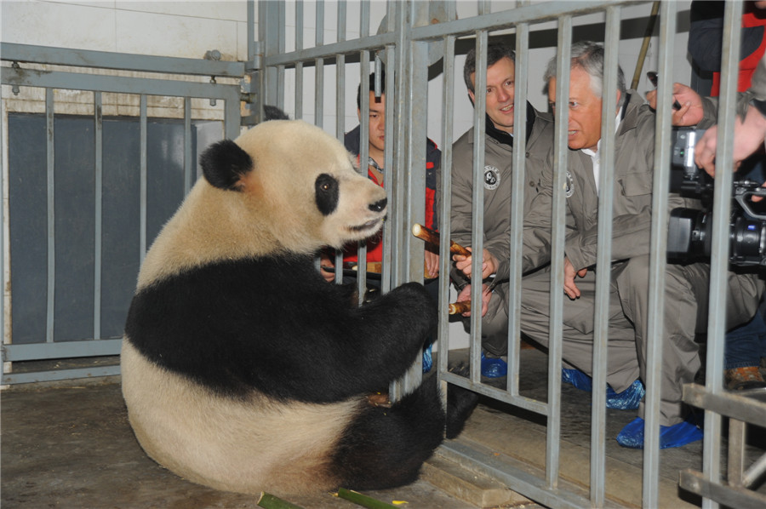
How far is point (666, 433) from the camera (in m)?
2.52
